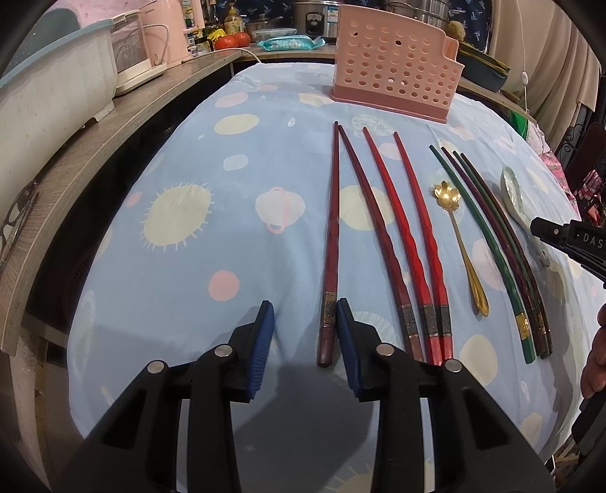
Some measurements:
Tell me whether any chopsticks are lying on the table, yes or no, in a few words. Yes, there are chopsticks.
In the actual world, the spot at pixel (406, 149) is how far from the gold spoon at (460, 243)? Roughly 11.9 cm
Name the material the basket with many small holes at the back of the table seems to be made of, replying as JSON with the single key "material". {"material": "plastic"}
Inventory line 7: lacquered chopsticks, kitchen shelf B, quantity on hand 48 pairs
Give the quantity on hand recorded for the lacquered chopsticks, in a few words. 48 pairs
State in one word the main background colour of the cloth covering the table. Blue
